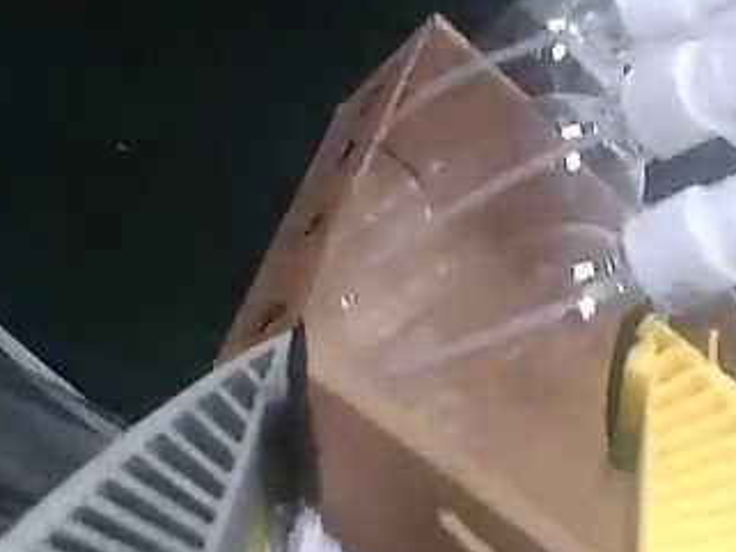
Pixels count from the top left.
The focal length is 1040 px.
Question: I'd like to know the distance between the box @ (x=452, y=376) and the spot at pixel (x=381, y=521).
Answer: 86 millimeters

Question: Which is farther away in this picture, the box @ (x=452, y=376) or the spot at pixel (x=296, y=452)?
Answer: The box @ (x=452, y=376)

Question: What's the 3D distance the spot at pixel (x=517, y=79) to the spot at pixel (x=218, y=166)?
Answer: 90 millimeters

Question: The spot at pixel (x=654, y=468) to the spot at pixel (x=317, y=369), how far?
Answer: 122 millimeters

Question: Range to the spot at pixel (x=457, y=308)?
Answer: 338 millimeters

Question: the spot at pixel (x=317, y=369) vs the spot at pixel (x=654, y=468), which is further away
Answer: The spot at pixel (x=317, y=369)

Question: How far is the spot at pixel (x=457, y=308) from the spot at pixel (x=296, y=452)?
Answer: 218 millimeters

